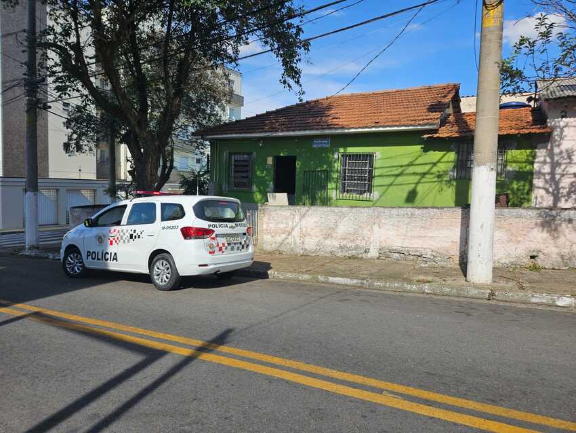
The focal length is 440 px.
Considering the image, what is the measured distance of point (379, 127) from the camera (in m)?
12.8

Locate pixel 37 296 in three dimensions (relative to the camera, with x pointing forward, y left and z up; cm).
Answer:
(729, 416, -134)

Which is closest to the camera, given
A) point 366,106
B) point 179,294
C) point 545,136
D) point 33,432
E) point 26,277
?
point 33,432

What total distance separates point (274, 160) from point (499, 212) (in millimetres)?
7858

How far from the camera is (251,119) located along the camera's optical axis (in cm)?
1655

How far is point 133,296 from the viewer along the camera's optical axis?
7.30 m

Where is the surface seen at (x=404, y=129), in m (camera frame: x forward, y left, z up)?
(12.55, -3.33, 2.49)

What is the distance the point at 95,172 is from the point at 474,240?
98.3 ft

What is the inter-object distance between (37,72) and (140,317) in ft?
40.1

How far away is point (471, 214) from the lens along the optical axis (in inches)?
316

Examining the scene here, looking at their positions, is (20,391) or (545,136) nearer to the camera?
(20,391)

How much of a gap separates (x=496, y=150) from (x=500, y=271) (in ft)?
8.66

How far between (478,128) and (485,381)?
546 cm

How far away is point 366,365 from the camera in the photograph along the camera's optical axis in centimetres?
420

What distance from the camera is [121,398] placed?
11.5ft

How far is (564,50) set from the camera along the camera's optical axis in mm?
8391

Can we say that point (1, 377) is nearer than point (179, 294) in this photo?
Yes

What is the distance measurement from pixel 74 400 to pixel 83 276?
20.6 ft

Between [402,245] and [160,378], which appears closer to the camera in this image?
[160,378]

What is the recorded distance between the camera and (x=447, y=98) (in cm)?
1374

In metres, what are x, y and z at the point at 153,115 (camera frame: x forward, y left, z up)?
(18.06, 5.54, 4.18)

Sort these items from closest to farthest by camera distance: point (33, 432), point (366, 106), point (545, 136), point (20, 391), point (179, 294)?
point (33, 432) → point (20, 391) → point (179, 294) → point (545, 136) → point (366, 106)

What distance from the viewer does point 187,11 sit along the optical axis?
40.5 feet
